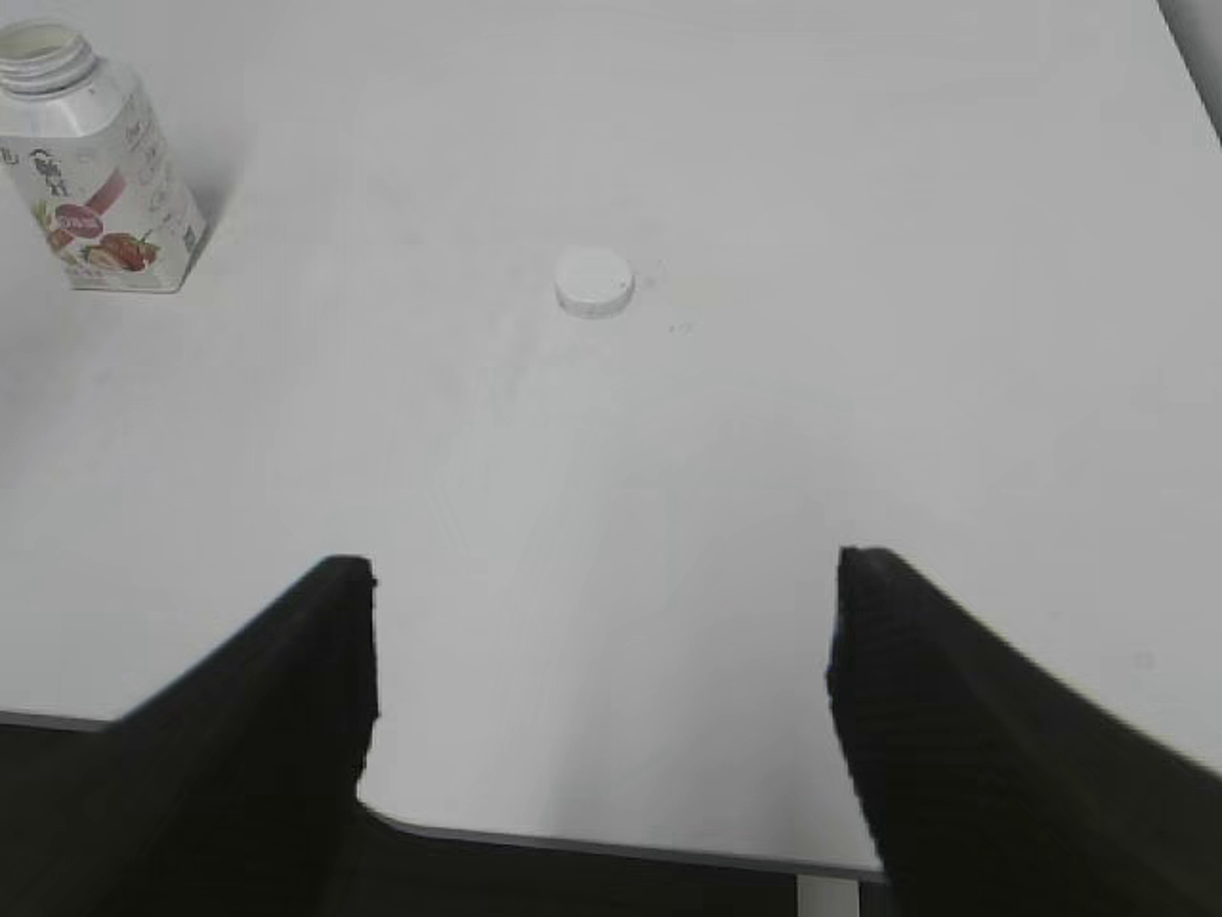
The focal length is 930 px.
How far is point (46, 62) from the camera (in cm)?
37.8
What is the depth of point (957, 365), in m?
0.432
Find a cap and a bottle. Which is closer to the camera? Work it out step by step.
Cap: pixel (594, 285), depth ≈ 45.5 cm
Bottle: pixel (96, 161), depth ≈ 40.5 cm
Depths: 40.5 < 45.5
Closer to the camera: bottle
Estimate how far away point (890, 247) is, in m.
0.478
